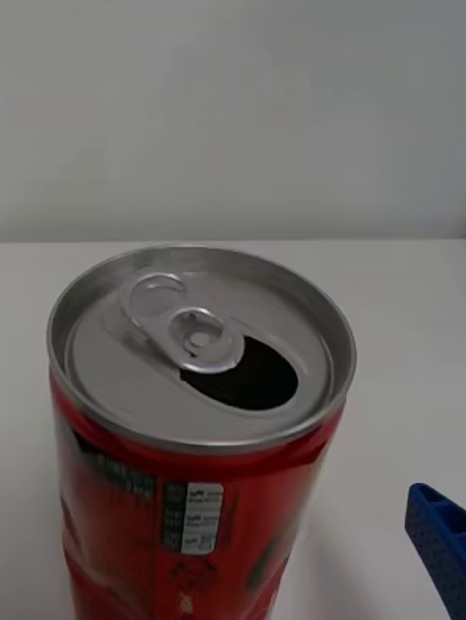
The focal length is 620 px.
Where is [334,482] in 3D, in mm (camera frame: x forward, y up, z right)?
(213, -59, 34)

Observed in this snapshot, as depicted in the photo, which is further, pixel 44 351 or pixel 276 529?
pixel 44 351

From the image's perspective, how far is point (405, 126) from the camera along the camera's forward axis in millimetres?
319

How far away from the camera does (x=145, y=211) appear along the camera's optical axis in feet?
1.072

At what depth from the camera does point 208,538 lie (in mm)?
99

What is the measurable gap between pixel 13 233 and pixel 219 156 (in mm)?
116

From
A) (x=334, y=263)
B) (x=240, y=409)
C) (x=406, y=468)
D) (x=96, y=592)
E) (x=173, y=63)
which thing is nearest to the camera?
(x=240, y=409)

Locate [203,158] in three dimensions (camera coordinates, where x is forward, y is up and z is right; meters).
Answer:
(0.313, 0.076, -0.015)

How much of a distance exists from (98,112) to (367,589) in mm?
230

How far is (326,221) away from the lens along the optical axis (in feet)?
1.137

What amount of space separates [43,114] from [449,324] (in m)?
0.213

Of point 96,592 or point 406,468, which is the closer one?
point 96,592

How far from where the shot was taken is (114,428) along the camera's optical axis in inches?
3.47

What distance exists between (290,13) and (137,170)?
100mm

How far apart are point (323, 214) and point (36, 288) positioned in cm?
15.8

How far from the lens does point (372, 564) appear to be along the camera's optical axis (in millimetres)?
188

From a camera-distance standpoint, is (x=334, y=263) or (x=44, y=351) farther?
(x=334, y=263)

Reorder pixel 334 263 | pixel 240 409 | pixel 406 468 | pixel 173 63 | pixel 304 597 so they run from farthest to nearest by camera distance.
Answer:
pixel 334 263 > pixel 173 63 > pixel 406 468 > pixel 304 597 > pixel 240 409

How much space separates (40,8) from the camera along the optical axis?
10.22 inches

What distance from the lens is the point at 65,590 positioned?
0.168 metres

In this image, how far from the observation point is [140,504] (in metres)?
0.095

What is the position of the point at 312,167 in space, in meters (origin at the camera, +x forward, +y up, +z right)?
(0.325, 0.073, 0.040)

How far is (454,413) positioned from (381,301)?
7.4cm
